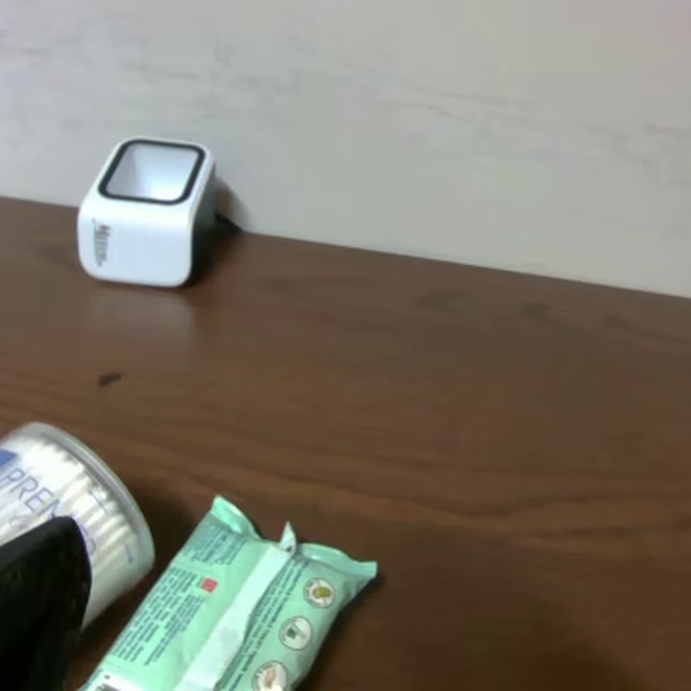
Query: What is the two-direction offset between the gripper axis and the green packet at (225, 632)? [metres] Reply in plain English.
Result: In the gripper frame, pointing the fingers straight at the green packet at (225, 632) calls for a shift of 0.062 m to the left and 0.121 m down.
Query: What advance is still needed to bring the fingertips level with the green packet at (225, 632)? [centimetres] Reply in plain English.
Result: The along-axis distance from the fingertips to the green packet at (225, 632) works out to 9.2 cm.
